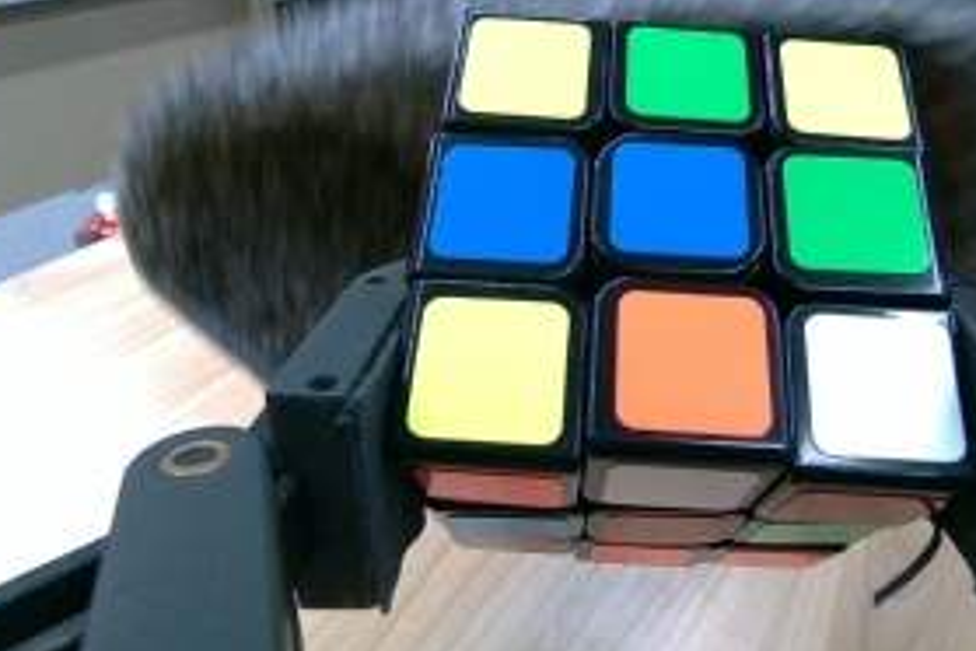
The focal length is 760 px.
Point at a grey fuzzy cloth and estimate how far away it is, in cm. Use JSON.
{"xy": [274, 141], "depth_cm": 13.1}
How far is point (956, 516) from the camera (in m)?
0.086
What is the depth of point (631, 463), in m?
0.080
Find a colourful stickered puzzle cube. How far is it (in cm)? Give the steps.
Location: (680, 397)
Edges: (410, 275), (954, 317)
Size in the image = sqrt((954 - 410)^2 + (317 - 275)^2) = 546 px
True size ≈ 6.3 cm
Depth = focal length * true size / size in the image = 760 * 6.3 / 546 = 8.8 cm
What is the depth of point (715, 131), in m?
0.096
